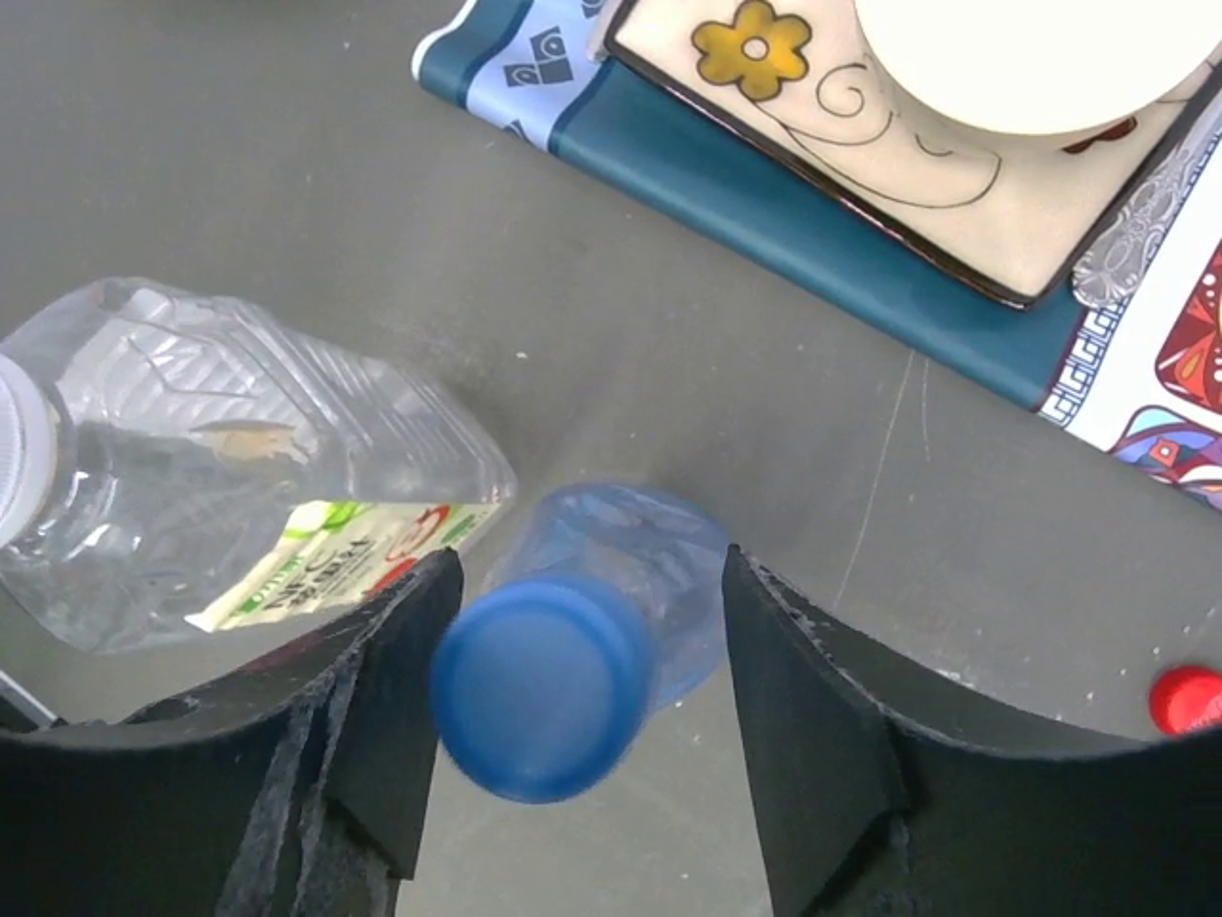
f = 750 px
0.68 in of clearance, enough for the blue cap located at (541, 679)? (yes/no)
no

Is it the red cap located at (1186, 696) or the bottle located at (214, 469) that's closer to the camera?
bottle

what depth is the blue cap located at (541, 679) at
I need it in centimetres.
10.9

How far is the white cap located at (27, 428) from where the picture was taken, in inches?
5.2

